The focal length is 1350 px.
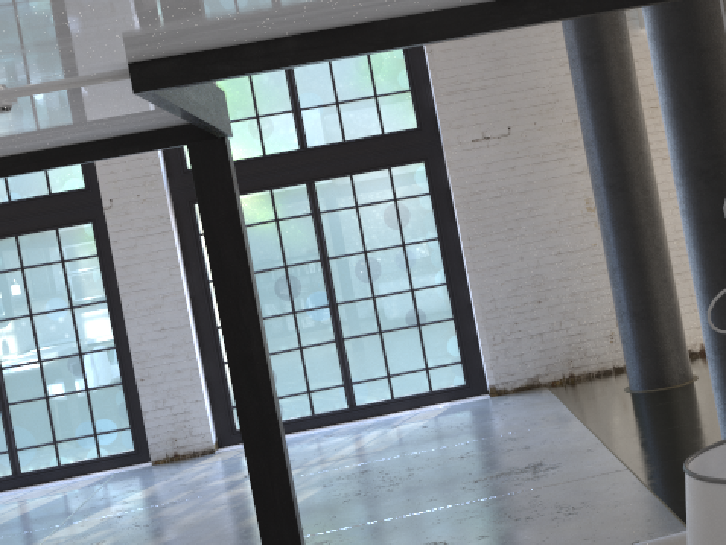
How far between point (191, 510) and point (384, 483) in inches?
56.2

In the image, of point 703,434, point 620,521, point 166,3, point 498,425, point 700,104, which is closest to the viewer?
point 166,3

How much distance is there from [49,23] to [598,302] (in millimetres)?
9573

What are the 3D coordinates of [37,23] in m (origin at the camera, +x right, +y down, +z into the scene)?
(-0.69, -0.53, 2.94)

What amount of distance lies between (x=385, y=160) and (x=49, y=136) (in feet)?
23.7

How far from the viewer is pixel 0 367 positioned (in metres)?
12.5

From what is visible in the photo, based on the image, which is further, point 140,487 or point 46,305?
point 46,305

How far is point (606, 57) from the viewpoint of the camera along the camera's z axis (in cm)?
1058

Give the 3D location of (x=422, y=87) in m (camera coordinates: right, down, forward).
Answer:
(0.54, -1.69, 12.29)

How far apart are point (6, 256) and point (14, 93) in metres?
8.81

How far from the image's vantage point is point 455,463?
936 centimetres

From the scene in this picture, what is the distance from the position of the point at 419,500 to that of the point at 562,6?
17.0 feet

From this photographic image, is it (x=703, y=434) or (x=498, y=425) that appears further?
(x=498, y=425)

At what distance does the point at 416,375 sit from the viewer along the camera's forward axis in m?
12.4

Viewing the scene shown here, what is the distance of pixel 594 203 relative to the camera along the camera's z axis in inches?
474

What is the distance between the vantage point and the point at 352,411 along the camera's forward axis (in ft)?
40.7

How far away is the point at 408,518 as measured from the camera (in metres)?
7.98

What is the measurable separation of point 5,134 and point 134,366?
290 inches

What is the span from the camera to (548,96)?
12.0 m

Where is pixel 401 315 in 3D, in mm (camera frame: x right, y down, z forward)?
(354, 395, 12427)

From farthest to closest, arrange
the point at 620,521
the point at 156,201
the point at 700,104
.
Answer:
the point at 156,201 > the point at 700,104 > the point at 620,521

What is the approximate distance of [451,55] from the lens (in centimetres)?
1201

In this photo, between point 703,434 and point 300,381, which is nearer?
point 703,434
